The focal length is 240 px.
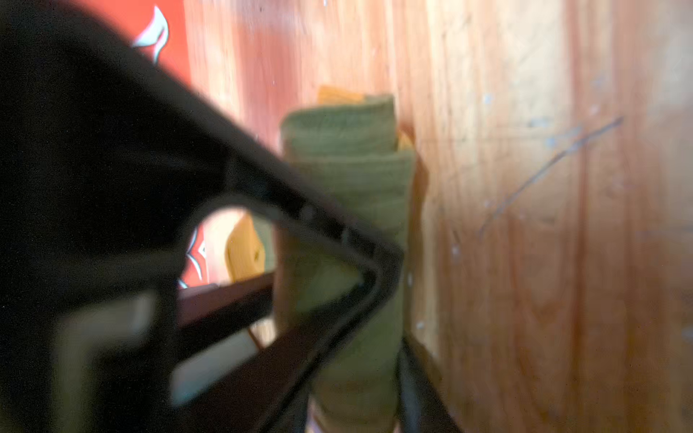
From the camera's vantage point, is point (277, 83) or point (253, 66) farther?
point (253, 66)

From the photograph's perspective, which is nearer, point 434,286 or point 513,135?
point 513,135

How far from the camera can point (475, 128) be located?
6.8 centimetres

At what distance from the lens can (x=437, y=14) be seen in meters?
0.074

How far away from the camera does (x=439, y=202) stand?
7.9 cm

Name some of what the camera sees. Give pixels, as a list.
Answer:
- rolled olive sock (348,176)

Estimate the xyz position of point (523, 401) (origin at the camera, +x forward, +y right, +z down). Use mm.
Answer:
(64, 45, 47)

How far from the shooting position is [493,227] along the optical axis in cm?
6.6

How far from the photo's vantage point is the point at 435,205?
8.0 centimetres

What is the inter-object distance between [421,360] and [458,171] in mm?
65

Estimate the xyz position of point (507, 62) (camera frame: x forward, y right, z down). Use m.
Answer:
(0.061, 0.039, -0.034)

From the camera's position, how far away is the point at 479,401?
0.240 feet

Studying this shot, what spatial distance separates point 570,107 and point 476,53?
2.7 cm

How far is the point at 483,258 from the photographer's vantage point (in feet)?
0.227

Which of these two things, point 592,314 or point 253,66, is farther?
point 253,66

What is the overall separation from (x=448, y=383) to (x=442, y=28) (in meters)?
0.106

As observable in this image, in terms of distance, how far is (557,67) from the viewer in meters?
0.053

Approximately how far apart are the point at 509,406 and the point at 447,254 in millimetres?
40
